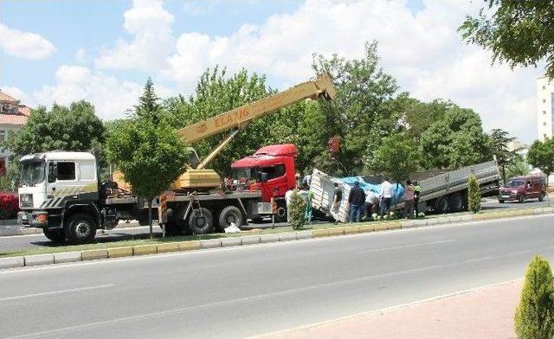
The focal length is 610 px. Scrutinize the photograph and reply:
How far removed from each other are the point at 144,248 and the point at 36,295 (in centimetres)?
590

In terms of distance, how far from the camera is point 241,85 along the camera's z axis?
42.5 metres

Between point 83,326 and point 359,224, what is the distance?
1497cm

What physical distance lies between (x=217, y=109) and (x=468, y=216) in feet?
65.3

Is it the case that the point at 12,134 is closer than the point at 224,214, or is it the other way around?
the point at 224,214

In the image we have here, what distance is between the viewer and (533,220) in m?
23.1

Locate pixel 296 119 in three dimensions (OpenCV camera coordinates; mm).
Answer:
(1327, -3390, 41656)

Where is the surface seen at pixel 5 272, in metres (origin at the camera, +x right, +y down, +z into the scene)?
(-5.72, 2.18, 12.90)

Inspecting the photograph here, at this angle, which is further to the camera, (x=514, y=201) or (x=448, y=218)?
(x=514, y=201)

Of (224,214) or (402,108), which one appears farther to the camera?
(402,108)

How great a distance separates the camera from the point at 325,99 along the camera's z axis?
95.5ft

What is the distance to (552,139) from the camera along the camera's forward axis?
76125 millimetres

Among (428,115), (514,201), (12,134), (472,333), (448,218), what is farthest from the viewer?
(428,115)

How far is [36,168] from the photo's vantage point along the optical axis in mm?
18375

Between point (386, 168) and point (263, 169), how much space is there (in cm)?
534

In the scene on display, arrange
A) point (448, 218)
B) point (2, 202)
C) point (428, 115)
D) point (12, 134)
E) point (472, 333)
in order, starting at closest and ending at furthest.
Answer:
point (472, 333) → point (448, 218) → point (2, 202) → point (12, 134) → point (428, 115)

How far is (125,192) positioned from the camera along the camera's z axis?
1992 cm

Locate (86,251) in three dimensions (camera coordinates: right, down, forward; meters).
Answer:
(-4.67, 2.00, 14.97)

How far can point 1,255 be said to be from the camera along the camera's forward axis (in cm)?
1488

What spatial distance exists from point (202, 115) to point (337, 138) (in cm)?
925

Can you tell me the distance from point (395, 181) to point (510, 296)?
18.1 metres

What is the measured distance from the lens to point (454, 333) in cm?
658

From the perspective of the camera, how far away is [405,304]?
27.0ft
